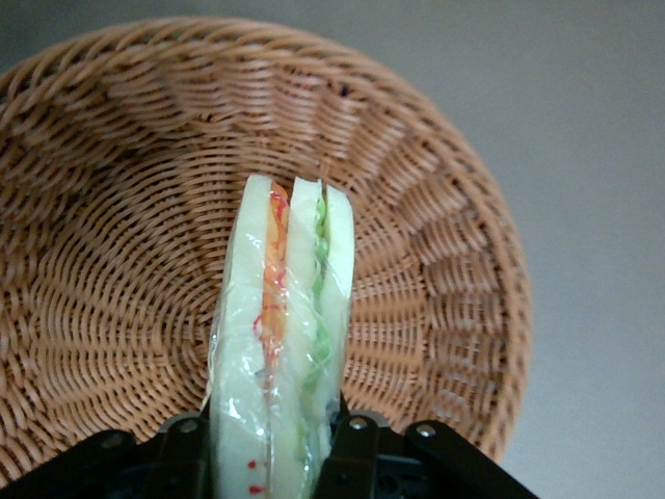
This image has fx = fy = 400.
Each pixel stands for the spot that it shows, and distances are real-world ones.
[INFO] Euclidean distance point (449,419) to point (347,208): 0.141 meters
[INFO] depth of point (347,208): 0.149 meters
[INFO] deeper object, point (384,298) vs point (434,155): Point (384,298)
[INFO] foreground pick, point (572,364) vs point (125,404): Point (125,404)
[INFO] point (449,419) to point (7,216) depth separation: 0.033 meters
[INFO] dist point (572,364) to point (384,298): 0.141 meters
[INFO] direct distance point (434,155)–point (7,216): 0.202 meters
